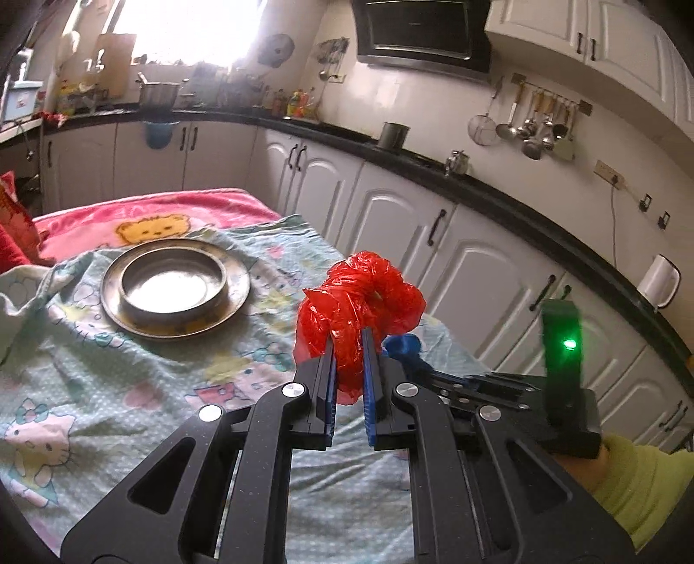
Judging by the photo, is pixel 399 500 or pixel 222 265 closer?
pixel 399 500

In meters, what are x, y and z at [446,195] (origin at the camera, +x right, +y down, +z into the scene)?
(0.311, -0.251, 0.765)

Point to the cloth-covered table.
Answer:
(87, 368)

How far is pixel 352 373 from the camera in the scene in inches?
4.28

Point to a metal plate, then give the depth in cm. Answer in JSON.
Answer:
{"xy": [176, 288], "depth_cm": 28.1}

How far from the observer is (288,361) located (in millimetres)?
259

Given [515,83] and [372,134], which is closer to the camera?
[515,83]

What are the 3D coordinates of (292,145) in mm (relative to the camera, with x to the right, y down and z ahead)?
(-264, -644, 1181)

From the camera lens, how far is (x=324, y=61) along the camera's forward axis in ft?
5.137

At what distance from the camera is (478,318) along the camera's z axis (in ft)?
2.550

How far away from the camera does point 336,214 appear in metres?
1.095

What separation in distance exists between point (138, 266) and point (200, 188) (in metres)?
1.255

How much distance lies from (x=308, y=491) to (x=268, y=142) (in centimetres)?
151.6

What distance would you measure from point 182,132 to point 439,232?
1.300 m

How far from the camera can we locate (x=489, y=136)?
1039mm

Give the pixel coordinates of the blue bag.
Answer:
(403, 345)

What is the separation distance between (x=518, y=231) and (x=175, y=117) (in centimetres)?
153.9

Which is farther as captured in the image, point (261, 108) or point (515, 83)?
point (261, 108)

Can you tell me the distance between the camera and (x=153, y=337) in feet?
0.664

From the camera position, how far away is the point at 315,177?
3.715ft

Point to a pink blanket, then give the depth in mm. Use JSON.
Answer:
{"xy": [151, 213], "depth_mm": 417}

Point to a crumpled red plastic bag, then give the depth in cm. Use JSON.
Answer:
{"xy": [361, 303], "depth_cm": 13.4}
